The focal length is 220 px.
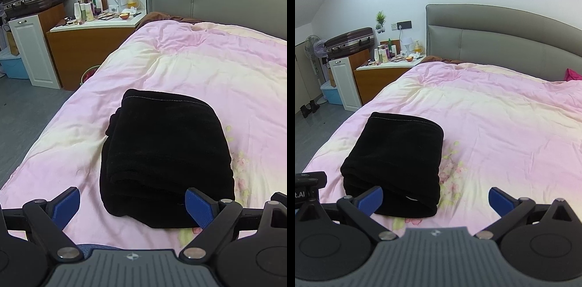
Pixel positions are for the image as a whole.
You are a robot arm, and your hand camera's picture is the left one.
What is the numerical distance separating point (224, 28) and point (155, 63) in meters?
0.579

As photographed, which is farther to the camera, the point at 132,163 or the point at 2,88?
the point at 2,88

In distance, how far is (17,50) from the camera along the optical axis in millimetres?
1781

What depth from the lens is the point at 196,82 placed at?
2.262ft

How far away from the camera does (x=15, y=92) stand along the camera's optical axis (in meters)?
2.005

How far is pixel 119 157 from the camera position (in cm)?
37.6

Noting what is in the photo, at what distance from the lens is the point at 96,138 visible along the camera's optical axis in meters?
0.529

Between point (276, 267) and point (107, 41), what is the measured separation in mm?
1553

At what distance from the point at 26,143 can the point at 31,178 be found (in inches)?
48.87

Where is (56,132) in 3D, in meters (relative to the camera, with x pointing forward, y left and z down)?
(0.545, 0.239, -0.029)

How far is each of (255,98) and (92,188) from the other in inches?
22.22

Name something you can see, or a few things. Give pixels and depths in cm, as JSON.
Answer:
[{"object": "wooden nightstand", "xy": [91, 44], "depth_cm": 142.7}, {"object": "black pants", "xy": [167, 154], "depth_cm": 37.7}, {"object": "suitcase", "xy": [36, 1], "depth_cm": 128.2}, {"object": "white cabinet", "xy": [33, 53], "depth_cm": 166.1}, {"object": "grey headboard", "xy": [246, 1], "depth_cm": 98.7}, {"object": "pink quilt", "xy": [261, 108], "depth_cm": 57.6}]

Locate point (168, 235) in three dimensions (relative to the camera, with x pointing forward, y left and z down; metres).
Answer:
(0.384, -0.050, 0.180)

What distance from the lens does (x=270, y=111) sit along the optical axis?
56.4 centimetres

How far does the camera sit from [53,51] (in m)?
1.575

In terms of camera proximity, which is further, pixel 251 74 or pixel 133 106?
pixel 251 74

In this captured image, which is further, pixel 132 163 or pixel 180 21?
pixel 180 21

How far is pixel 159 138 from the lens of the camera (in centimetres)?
40.8
